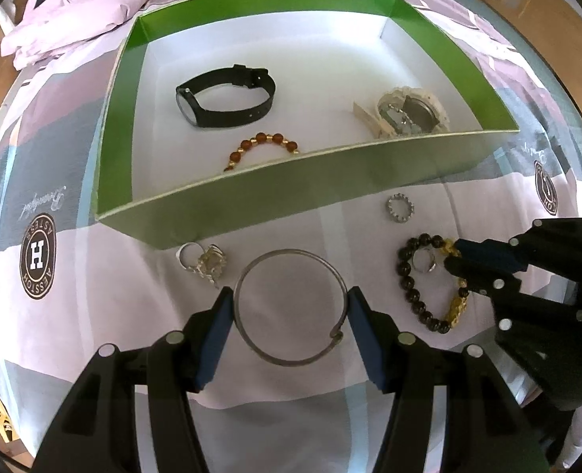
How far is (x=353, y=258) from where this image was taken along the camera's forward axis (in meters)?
0.16

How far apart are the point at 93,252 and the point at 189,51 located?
212 millimetres

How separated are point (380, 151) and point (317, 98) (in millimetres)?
117

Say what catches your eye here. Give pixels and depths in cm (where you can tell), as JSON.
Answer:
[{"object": "silver bangle", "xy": [291, 306]}, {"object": "green box", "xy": [330, 183], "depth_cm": 12.5}, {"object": "black watch", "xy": [227, 96], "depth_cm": 18.0}]

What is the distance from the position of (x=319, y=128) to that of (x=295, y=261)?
0.10 m

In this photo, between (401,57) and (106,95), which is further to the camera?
(401,57)

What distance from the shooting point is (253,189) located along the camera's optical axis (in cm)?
10.4

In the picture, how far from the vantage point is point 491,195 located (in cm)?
17.7

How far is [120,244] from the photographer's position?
146 mm

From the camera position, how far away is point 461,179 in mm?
179

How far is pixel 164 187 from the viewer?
0.517 feet

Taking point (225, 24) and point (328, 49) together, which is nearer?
point (225, 24)

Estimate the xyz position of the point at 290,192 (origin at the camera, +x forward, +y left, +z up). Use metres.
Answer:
(0.120, 0.000, 0.022)

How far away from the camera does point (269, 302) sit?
0.15 meters

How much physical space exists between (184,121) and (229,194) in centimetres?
12.1

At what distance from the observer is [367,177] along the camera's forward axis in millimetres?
131

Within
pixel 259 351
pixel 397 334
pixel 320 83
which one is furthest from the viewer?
pixel 320 83

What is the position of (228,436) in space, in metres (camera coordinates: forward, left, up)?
(0.120, 0.042, -0.136)
